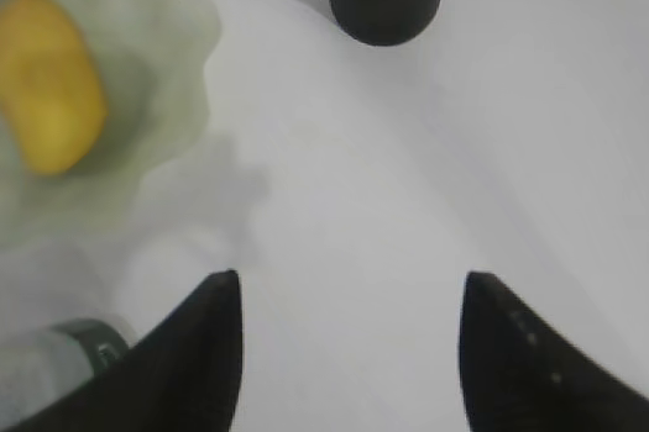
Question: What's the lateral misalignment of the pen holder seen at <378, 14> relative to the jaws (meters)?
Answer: 0.021m right.

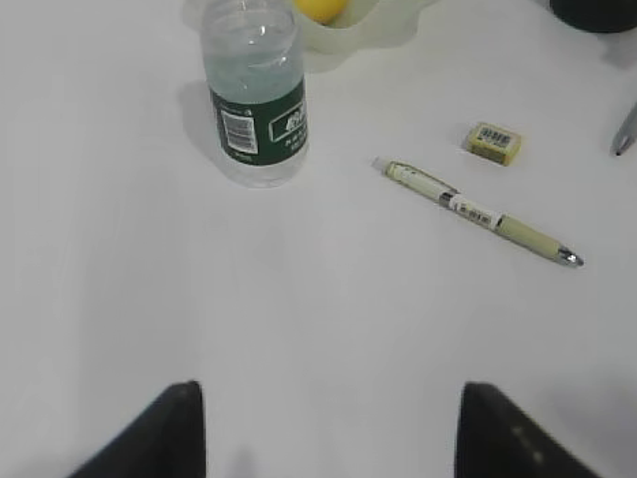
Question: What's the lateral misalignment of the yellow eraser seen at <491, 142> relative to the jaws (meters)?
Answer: 0.115m right.

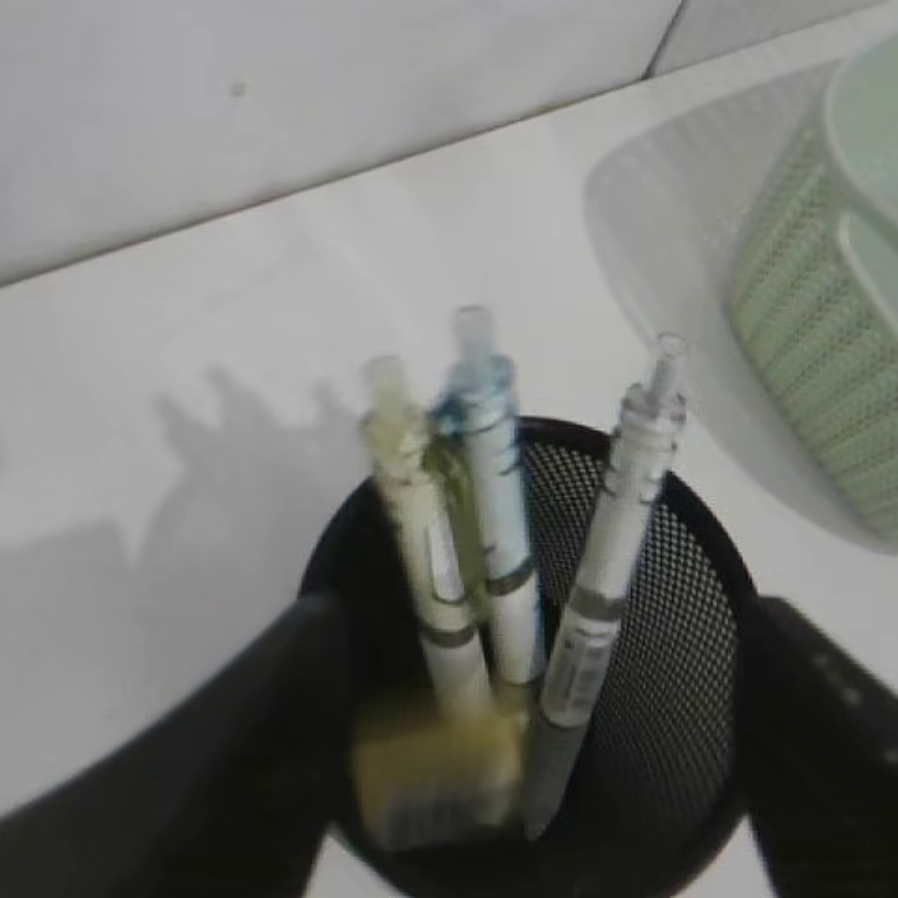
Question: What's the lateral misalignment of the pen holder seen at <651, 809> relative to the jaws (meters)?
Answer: 0.021m right.

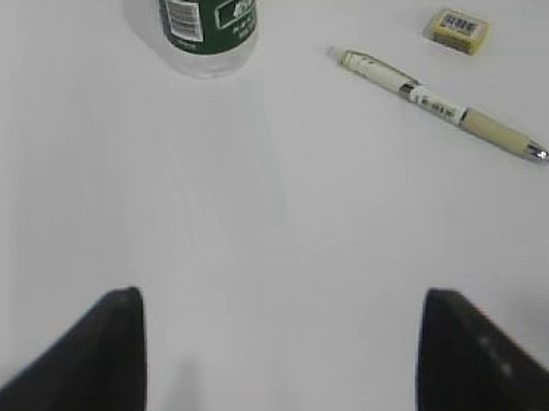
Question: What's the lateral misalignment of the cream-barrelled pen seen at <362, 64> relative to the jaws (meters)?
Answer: 0.056m right.

